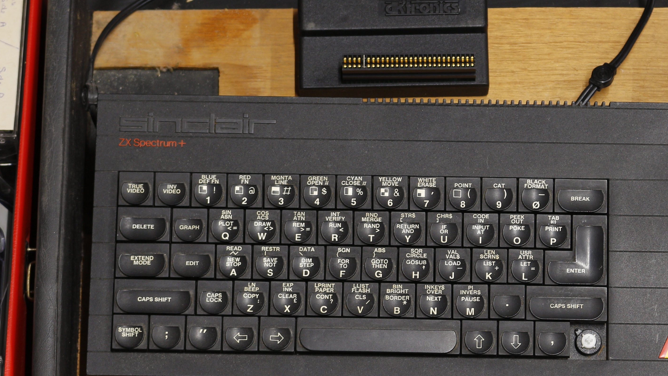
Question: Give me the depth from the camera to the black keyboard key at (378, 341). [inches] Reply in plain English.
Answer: The black keyboard key at (378, 341) is at a depth of 28.2 inches.

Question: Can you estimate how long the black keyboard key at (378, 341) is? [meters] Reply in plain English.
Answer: Tip to tip, the black keyboard key at (378, 341) measures about 0.082 meters.

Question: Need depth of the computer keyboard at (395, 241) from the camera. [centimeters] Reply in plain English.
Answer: Measured from the camera, the computer keyboard at (395, 241) is 72.7 centimeters away.

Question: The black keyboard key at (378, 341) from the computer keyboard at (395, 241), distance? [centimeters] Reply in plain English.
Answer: As the crow flies, the black keyboard key at (378, 341) to the computer keyboard at (395, 241) is 5.4 centimeters.

